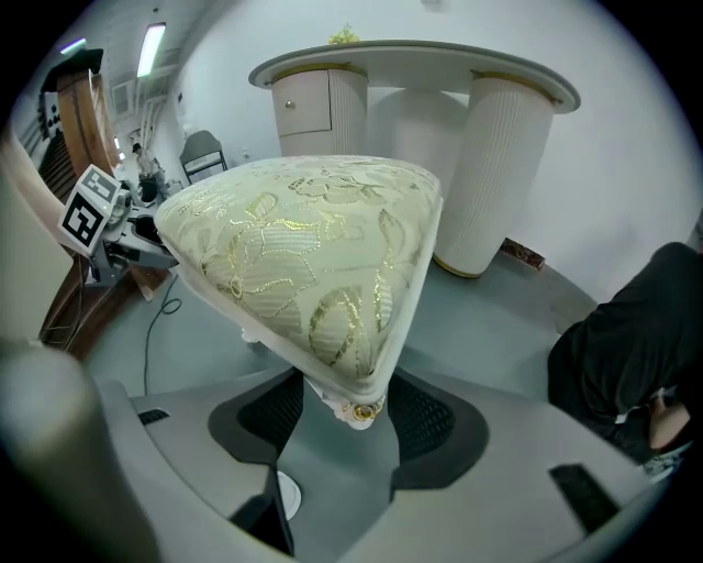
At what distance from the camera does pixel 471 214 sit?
1.602 ft

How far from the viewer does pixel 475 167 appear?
38.8cm

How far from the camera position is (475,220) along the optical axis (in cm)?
49.0

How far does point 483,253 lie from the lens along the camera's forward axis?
0.563m

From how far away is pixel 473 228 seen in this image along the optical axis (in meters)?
0.510

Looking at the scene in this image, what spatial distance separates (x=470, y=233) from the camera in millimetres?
531

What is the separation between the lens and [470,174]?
413 mm

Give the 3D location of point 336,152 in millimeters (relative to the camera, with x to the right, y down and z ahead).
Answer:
(-48, -510, 534)

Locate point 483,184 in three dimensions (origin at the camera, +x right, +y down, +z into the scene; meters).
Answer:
(0.428, -0.324, 0.395)

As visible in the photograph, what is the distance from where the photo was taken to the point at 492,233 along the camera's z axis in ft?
1.616

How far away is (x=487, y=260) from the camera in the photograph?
0.590 m

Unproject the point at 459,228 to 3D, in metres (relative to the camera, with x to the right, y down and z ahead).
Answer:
(0.423, -0.221, 0.551)
